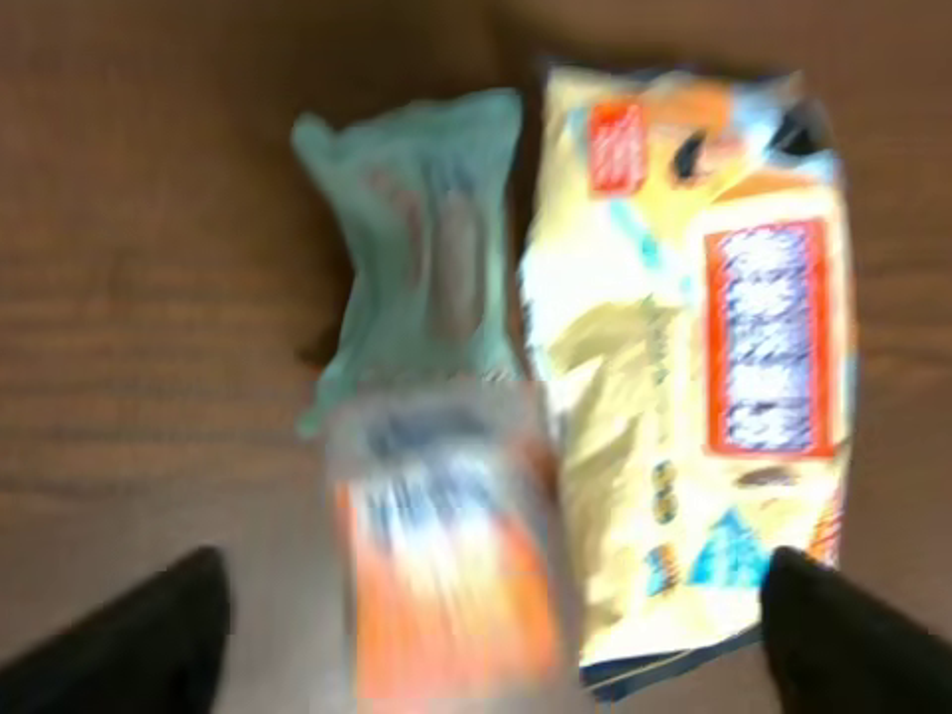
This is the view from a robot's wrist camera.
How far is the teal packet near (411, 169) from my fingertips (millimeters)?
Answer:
140
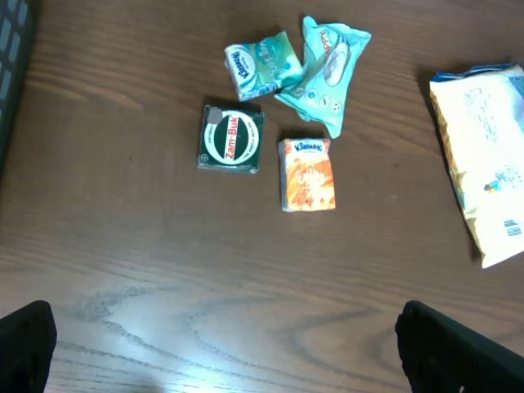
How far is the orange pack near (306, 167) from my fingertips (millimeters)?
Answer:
281
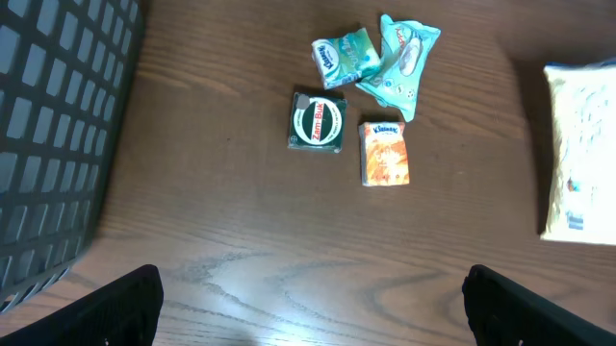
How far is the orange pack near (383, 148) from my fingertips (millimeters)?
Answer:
281
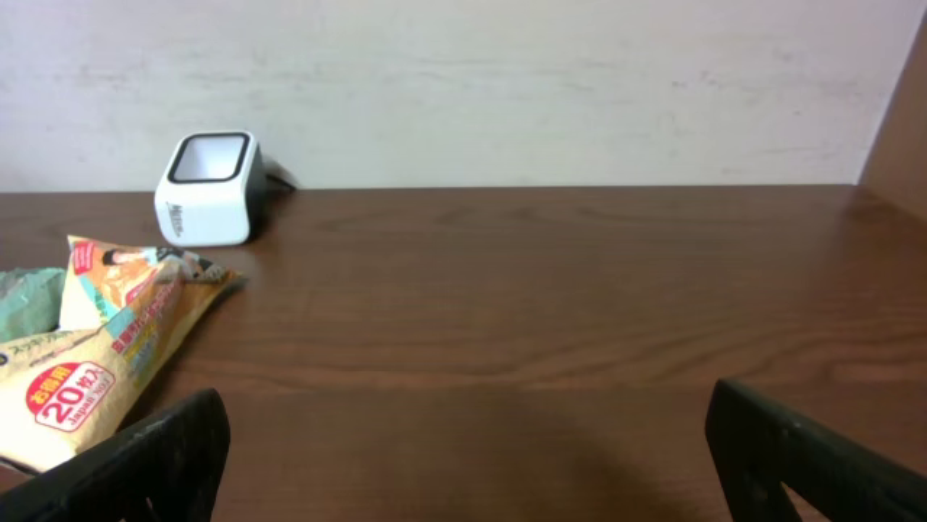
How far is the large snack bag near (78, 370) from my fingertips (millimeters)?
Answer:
276
